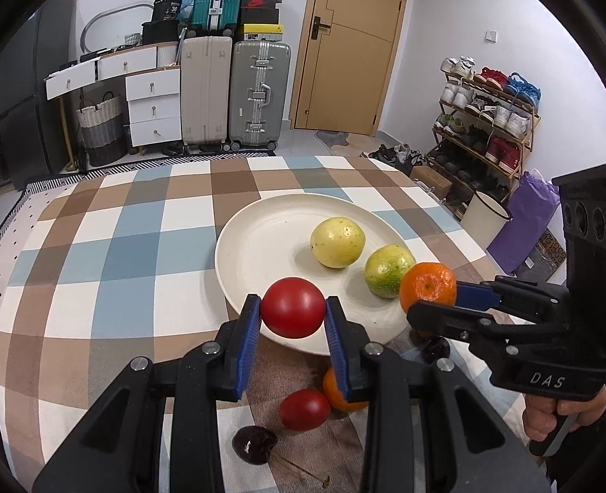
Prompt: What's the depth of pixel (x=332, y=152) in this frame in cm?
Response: The image puts pixel (x=332, y=152) at a depth of 181.4 centimeters.

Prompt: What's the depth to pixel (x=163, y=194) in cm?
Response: The image puts pixel (x=163, y=194) at a depth of 32.0 centimeters.

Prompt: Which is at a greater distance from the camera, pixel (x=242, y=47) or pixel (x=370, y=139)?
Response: Of pixel (x=242, y=47) and pixel (x=370, y=139), the one with the larger depth is pixel (x=370, y=139).

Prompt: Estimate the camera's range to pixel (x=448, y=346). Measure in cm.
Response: Pixel (x=448, y=346) has a depth from the camera of 18.7 centimeters.

